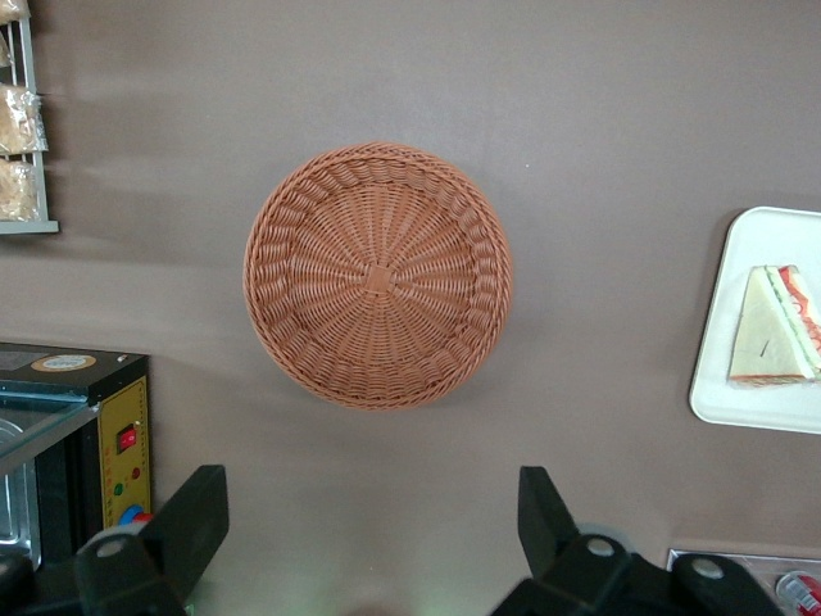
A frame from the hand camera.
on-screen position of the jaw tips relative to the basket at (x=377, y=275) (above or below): below
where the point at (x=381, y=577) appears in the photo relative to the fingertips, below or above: below
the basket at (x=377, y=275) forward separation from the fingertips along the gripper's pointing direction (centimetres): 42.8
